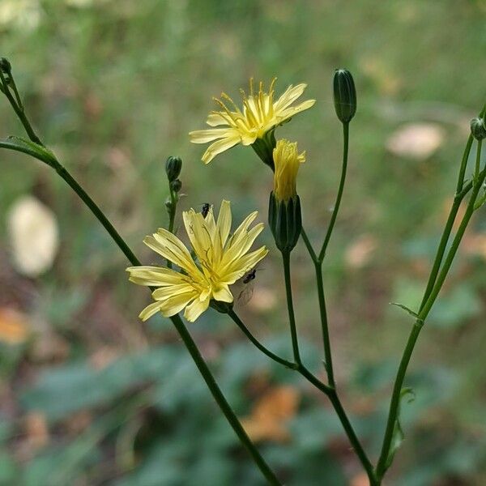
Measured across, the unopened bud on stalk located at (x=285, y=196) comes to 0.4 centimetres.
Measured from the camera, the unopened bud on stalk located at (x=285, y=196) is 15.4 centimetres away.
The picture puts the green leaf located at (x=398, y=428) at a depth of 15.8 centimetres.
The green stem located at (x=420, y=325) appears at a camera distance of 14.9 centimetres.
